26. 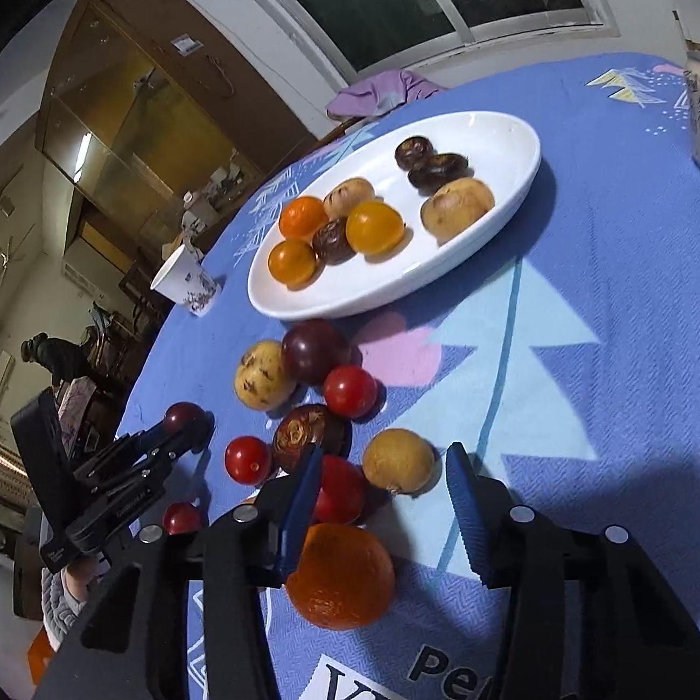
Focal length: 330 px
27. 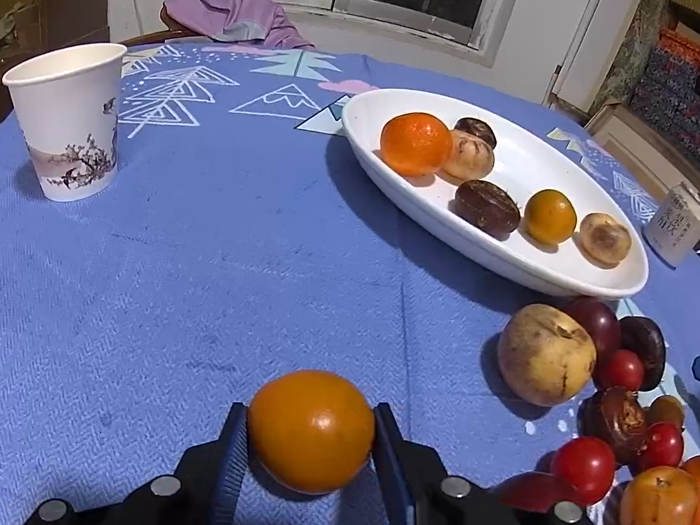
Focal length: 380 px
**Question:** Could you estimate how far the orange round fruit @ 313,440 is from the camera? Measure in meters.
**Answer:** 0.097 m

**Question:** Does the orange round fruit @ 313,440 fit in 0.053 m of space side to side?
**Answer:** yes

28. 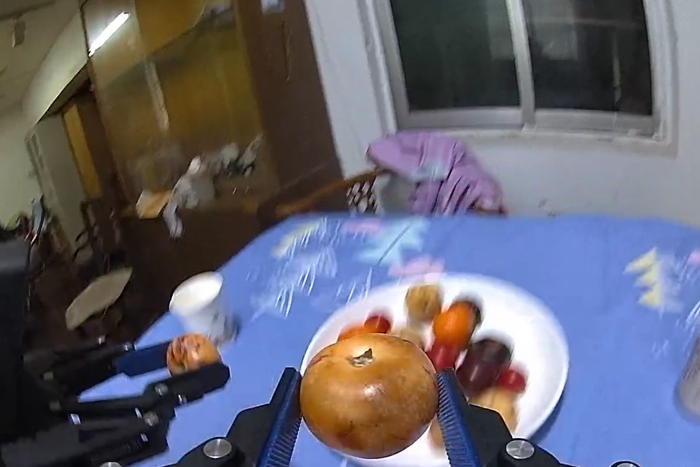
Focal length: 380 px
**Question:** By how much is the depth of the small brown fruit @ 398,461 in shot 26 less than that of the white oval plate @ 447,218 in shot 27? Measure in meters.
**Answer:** 0.043 m

